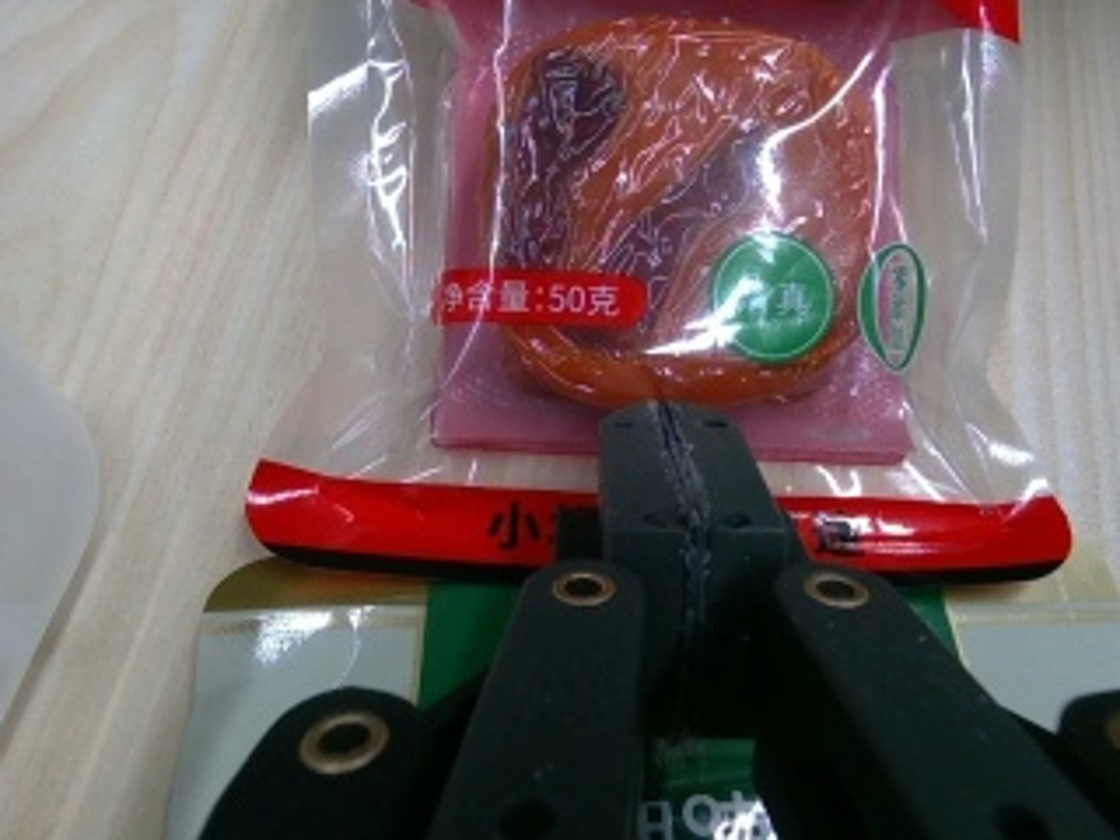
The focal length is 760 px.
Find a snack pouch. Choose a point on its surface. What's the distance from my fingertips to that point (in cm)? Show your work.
Where the fingertips would meet: pixel (660, 470), depth ≈ 11.4 cm
Snack pouch: pixel (670, 201), depth ≈ 9.6 cm
Forward = object depth − fingertip depth = 9.6 − 11.4 = -1.8 cm
Right of the fingertips ≈ 0.0 cm
Down from the fingertips ≈ -3.5 cm
Distance = √(forward² + right² + down²) = √((-1.8)² + 0.0² + (-3.5)²) = 3.9 cm
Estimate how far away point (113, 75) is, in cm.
14.9
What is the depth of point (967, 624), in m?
0.105
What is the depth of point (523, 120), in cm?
9.7
